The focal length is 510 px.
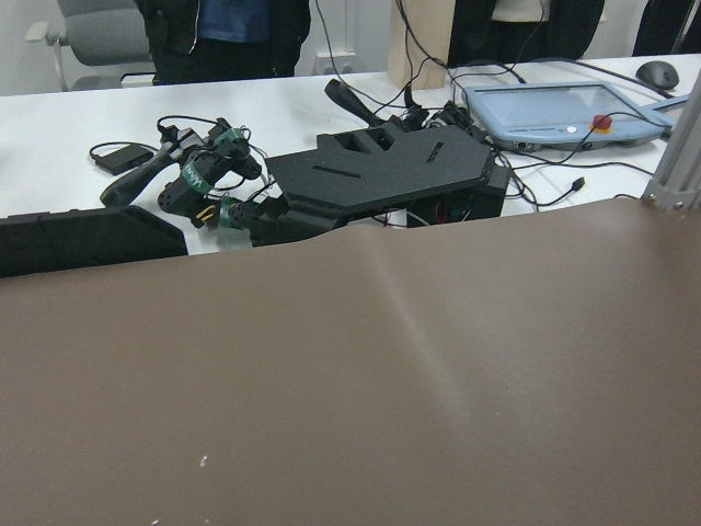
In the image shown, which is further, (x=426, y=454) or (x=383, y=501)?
(x=426, y=454)

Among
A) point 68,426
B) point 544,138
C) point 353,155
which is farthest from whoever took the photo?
point 544,138

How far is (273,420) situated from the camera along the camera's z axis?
33.0 centimetres

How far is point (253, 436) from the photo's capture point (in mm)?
321

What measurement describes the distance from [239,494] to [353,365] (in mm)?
115

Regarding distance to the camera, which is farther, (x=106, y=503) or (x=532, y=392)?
(x=532, y=392)

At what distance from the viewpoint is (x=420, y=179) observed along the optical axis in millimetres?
531

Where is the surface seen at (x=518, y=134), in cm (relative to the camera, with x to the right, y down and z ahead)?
(27.1, -21.3, 82.3)

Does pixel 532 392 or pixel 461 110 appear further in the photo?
pixel 461 110

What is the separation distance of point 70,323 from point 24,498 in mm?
137

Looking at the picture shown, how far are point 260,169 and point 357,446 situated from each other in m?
0.42

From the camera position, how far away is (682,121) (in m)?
0.48

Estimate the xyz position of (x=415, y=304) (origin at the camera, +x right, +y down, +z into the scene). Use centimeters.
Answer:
(5.2, 3.1, 41.3)

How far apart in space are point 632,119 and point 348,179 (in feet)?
2.03

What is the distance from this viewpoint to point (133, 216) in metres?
0.43

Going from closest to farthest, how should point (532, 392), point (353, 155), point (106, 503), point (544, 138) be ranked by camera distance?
point (106, 503) → point (532, 392) → point (353, 155) → point (544, 138)

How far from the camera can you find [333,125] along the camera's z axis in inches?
35.62

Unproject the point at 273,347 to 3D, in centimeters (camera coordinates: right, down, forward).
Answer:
(-5.7, 6.0, 37.5)

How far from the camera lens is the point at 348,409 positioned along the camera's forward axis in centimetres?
33.8

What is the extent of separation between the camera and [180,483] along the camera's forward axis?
0.972 ft

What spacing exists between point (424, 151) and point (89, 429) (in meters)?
0.42

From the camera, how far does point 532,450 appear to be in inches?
12.50

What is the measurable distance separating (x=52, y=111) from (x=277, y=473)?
0.91 meters
